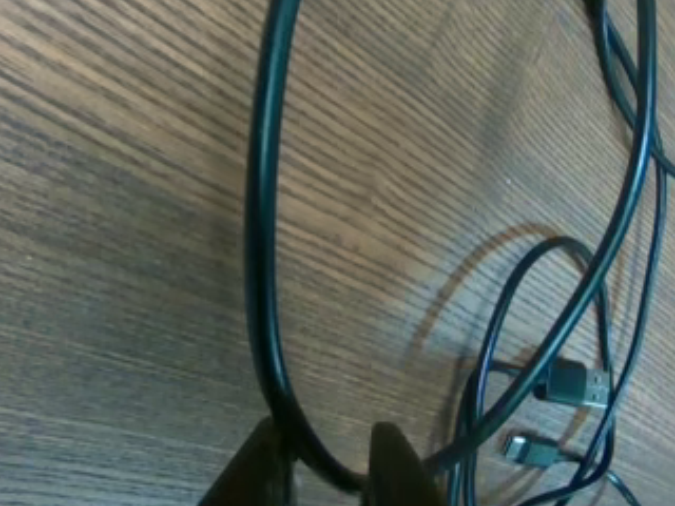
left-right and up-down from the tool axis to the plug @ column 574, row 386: 8 centimetres right; 9 centimetres down
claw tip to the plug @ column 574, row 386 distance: 17 centimetres
